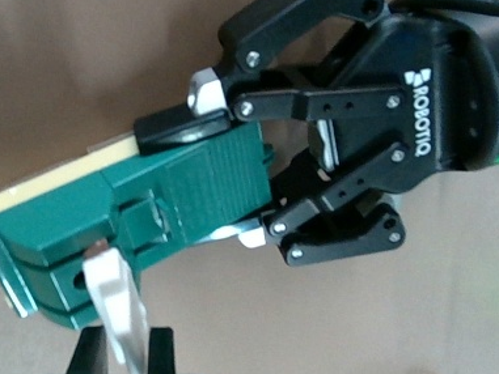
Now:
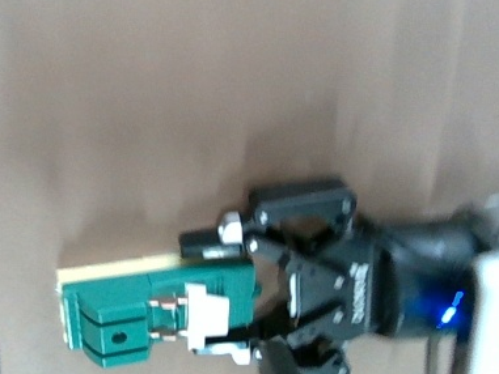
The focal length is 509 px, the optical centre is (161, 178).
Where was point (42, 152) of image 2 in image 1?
out of view
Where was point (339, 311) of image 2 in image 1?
[399, 148]
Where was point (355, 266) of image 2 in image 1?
[411, 74]
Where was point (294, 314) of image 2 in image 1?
[330, 166]
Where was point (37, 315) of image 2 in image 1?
out of view
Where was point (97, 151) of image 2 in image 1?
out of view
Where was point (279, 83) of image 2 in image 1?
out of view
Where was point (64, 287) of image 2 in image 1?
out of view
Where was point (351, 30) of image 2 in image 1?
out of view
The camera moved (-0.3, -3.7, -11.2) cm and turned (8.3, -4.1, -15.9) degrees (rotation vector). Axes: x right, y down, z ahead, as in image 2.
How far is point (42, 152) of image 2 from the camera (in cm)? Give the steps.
In image 1: out of view, so can't triangulate
Depth by eye ≈ 28.5 cm
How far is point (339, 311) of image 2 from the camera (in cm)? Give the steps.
In image 1: (399, 148)
Lens distortion: small
Without the rotation = (399, 148) rotated by (-8.3, 4.1, 15.9) degrees = (436, 296)
Parallax in x = 436 - 339 = 97 px
Pixels from centre = 436 - 161 = 275 px
Depth = (focal length * move right - pixels from centre * move ahead) / parallax = (509 * (-0.3) - 275 * (-11.2)) / 97 = (-152.7 - (-3080)) / 97 = 2927.3 / 97 = 30.2 cm
